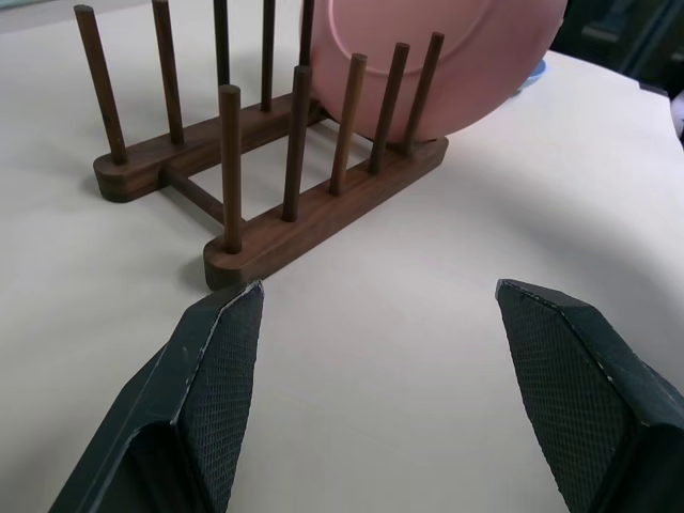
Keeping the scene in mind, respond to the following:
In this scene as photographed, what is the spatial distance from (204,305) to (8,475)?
10.4 cm

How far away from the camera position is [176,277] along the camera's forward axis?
0.629 feet

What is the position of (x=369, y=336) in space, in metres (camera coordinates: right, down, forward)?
(0.012, 0.034, 0.187)

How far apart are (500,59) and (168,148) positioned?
0.196 m

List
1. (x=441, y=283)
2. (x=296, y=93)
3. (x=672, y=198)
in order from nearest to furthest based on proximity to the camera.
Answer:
(x=296, y=93), (x=441, y=283), (x=672, y=198)

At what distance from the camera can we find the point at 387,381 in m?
0.172

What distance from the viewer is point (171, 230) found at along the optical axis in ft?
0.697

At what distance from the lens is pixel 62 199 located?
21.6 cm

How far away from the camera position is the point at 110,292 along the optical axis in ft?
0.587

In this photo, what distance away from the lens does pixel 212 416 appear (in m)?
0.068

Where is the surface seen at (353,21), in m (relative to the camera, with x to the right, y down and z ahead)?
(0.007, -0.162, 0.283)

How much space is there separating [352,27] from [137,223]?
0.629 feet

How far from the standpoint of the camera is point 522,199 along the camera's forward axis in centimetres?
29.5

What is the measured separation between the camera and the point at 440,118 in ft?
0.869

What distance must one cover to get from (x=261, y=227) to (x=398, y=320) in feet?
0.261

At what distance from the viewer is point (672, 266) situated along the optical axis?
269 millimetres

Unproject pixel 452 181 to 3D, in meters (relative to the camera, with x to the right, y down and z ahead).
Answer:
(0.078, -0.055, 0.297)

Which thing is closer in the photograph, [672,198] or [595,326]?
[595,326]

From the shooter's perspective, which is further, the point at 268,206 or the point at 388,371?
the point at 268,206

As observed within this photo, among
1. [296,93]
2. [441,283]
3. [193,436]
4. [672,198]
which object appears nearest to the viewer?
[193,436]

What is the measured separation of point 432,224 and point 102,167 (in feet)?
0.610

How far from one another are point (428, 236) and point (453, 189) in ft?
0.198

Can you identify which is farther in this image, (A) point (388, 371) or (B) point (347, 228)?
(B) point (347, 228)
